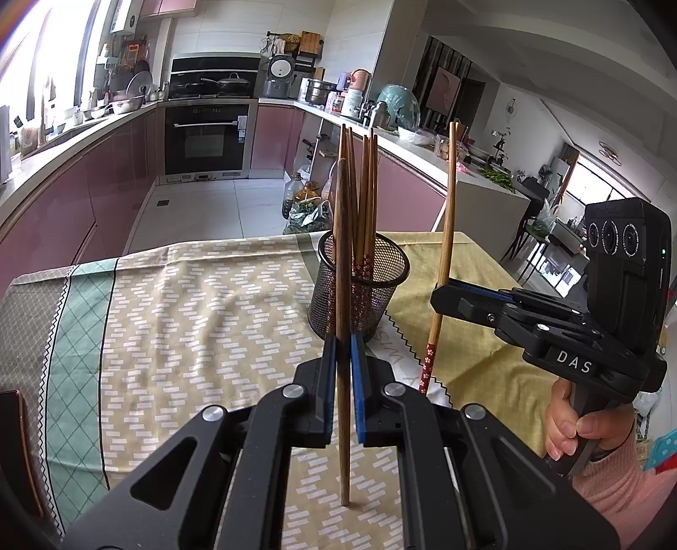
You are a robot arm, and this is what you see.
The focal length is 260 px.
Let me know the depth of the spot at (295, 488).
a) 15.2 cm
b) 10.5 cm
a)
Let me know the depth of the spot at (249, 421).
a) 14.2 cm
b) 6.5 cm
b)
Let me know the depth of the spot at (504, 355).
a) 53.6 cm
b) 18.0 cm
c) 10.4 cm
d) 31.1 cm
d)
Let me know the depth of the spot at (367, 344).
a) 57.7 cm
b) 28.7 cm
b)
Let me know the depth of the spot at (411, 253).
a) 45.3 cm
b) 22.0 cm
a)
Let me know the depth of the spot at (487, 155).
a) 349.7 cm
b) 127.1 cm
c) 210.9 cm
c)
Work out how far the spot at (273, 108) is from the camera's viewpoint.
a) 367.3 cm
b) 706.7 cm
c) 99.2 cm
d) 190.9 cm
d)
